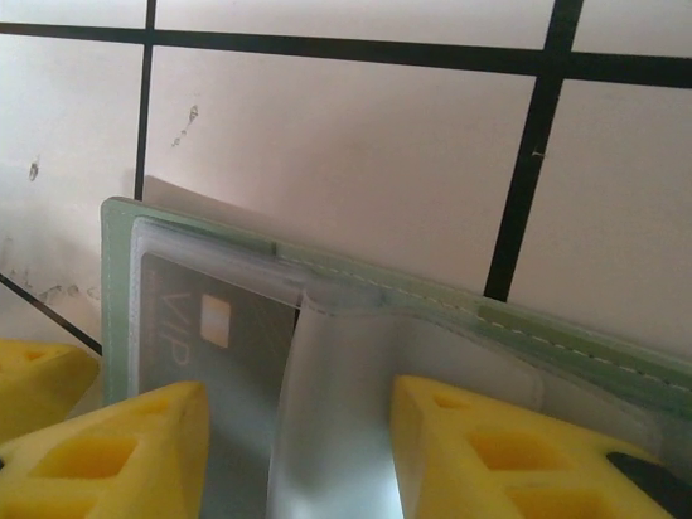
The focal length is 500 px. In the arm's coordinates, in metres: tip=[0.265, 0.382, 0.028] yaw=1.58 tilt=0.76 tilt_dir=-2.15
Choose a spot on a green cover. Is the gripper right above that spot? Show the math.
Green cover: at (648, 379)
Where the gripper would land: (319, 394)
Offset right in the image ≈ 0.052 m
Offset up in the image ≈ 0.013 m
Image right, in the arm's axes = (cos(yaw), sin(yaw)) = (cos(1.58), sin(1.58)) = (-0.009, 1.000)
Image up, in the arm's axes = (-sin(yaw), cos(yaw)) = (-1.000, -0.009)
Move = offset right × image right + offset up × image up = 0.052 × (-0.009, 1.000) + 0.013 × (-1.000, -0.009) = (-0.013, 0.052) m
New position = tip + move = (0.265, 0.382) + (-0.013, 0.052) = (0.252, 0.434) m
Length of the move = √((-0.013)² + 0.052²) = 0.054 m
Lined up (within 0.02 m)? 0.054 ≥ 0.02, so no
